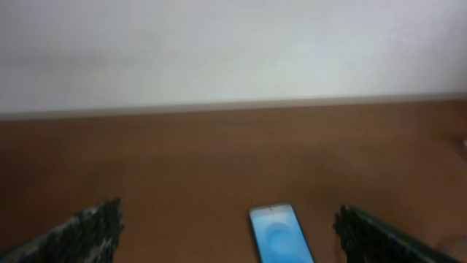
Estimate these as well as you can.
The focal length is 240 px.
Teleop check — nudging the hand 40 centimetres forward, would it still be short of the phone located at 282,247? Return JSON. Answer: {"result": false}
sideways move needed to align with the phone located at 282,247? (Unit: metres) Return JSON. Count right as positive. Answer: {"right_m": 0.073}
